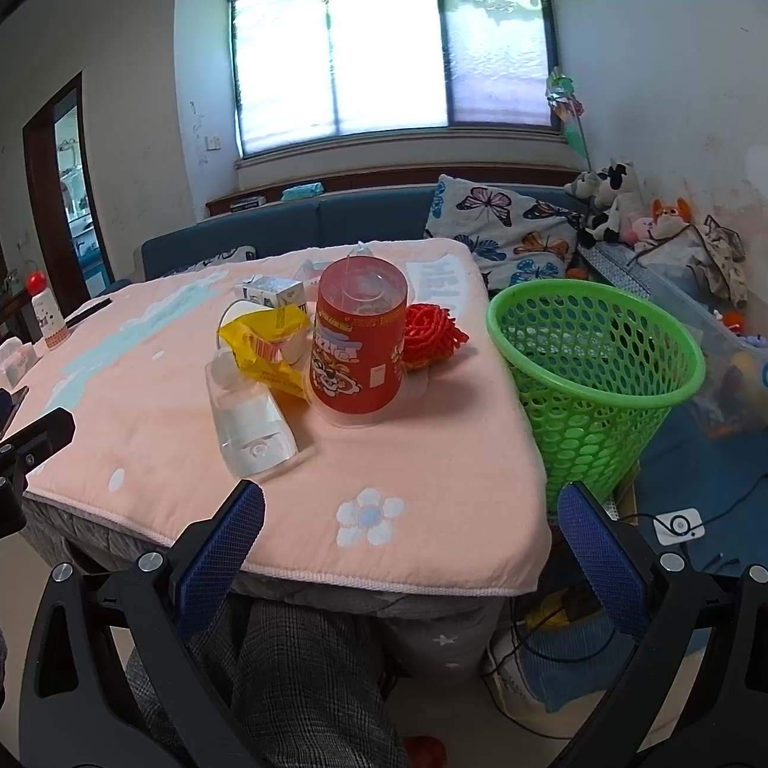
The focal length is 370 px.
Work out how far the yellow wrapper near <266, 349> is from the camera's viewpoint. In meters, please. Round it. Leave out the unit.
0.29
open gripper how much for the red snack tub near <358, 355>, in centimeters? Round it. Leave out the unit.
6
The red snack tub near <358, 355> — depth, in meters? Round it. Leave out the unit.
0.23
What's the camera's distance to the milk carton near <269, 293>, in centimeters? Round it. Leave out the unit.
38
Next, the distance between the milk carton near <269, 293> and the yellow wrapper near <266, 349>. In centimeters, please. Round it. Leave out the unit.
13
